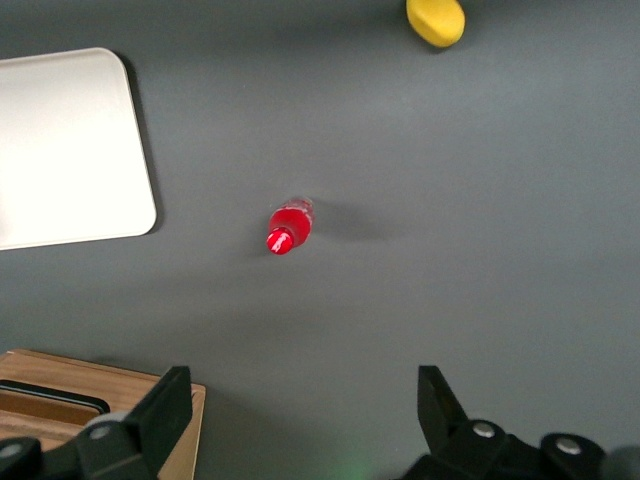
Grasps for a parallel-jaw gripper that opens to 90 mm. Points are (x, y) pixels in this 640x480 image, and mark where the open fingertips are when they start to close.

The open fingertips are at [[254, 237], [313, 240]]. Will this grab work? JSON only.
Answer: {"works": true}

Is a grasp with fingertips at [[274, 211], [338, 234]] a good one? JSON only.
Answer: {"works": false, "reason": "slips"}

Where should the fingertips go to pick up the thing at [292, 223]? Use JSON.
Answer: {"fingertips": [[265, 213], [309, 253]]}

